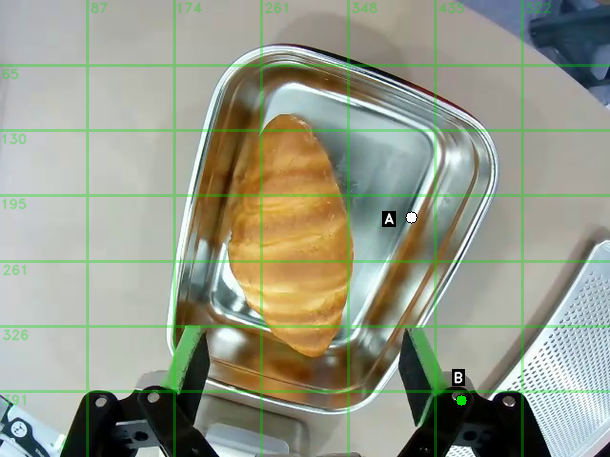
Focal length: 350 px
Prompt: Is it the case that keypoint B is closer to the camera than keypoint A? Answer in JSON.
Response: {"result": true}

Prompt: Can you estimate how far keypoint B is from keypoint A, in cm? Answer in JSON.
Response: {"result_cm": 12.9}

